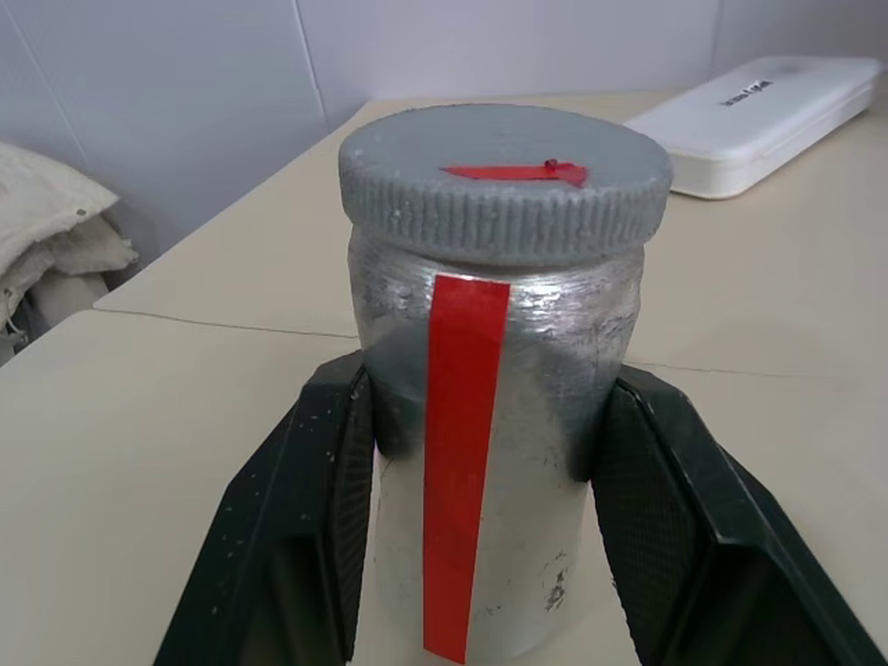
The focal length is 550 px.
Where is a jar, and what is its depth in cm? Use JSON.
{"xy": [544, 255], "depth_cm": 6.3}
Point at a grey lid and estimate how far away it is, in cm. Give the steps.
Pixel: (426, 211)
Edges: (342, 184), (669, 184)
Size in pixels = 669 − 342 = 327 px
Real size ≈ 4.1 cm
Depth = focal length × real size ÷ size in pixels = 550 × 4.1 ÷ 327 = 6.9 cm
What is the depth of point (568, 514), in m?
0.091
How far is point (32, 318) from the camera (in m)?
0.711
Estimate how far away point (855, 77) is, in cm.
35.4
